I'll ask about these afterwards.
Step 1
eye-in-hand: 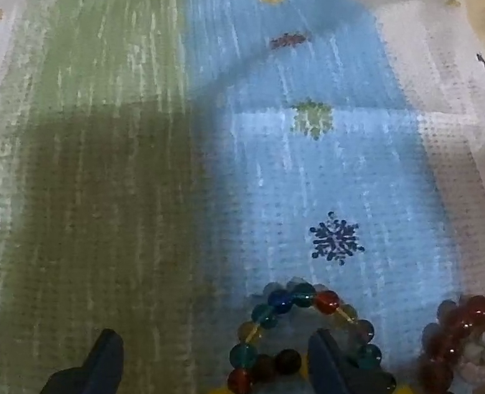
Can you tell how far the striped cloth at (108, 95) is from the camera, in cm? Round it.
Roughly 18 cm.
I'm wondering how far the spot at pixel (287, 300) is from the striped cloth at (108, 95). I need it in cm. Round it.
Roughly 13 cm.
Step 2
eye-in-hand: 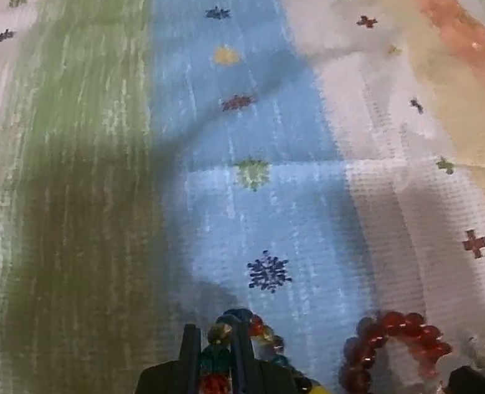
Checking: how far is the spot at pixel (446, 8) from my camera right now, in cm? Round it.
Roughly 41 cm.
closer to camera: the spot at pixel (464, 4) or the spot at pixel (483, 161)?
The spot at pixel (483, 161).
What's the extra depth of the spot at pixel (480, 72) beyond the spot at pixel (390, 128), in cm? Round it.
Roughly 8 cm.
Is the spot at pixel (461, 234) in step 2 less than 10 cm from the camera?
No.
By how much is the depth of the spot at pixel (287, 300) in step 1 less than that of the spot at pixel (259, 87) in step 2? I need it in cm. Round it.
12 cm.
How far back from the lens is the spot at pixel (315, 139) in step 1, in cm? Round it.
Roughly 17 cm.
